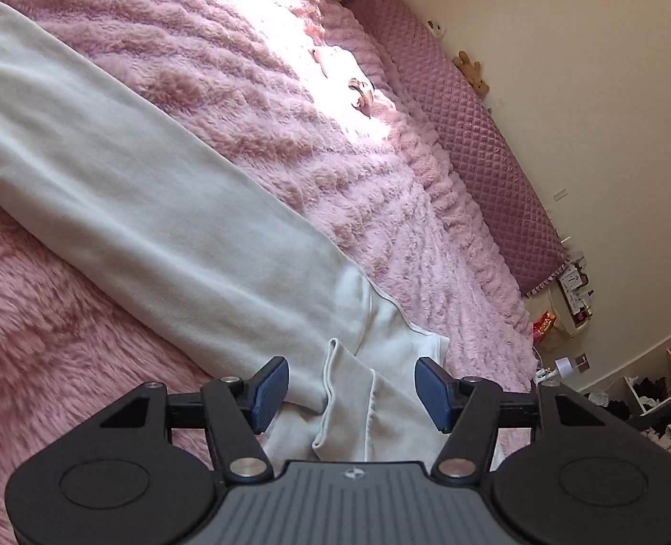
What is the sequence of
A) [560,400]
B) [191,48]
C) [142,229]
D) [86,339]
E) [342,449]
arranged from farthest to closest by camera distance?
1. [191,48]
2. [342,449]
3. [142,229]
4. [86,339]
5. [560,400]

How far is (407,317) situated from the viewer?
1.538 ft

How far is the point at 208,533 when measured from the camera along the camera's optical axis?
0.138 feet

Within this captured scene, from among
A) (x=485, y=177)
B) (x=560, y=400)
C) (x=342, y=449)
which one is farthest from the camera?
(x=485, y=177)

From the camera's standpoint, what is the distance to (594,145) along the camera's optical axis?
1.72 metres

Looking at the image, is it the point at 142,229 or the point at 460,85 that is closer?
the point at 142,229

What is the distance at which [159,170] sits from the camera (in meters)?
0.21

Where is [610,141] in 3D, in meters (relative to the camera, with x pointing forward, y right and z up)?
(1.671, 1.749, 0.862)

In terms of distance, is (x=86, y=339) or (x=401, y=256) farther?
(x=401, y=256)

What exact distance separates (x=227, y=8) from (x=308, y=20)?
2.329 ft

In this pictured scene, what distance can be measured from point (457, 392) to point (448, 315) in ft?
2.12

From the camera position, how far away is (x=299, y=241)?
31.9 cm

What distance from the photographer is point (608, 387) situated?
2122 millimetres

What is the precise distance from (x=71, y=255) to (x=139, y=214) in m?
0.05

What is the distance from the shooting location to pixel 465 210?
1643 mm

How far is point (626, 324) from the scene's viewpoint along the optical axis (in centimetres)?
197.1

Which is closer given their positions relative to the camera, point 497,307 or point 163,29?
point 163,29

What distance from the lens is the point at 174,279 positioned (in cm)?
18.2

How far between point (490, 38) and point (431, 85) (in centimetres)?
62.1

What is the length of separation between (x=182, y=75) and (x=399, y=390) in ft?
1.22

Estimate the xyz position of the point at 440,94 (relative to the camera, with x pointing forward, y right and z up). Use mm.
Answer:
(1701, 553, 966)

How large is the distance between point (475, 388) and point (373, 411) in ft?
0.70

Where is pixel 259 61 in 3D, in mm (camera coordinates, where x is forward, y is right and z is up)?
(519, -132, 357)
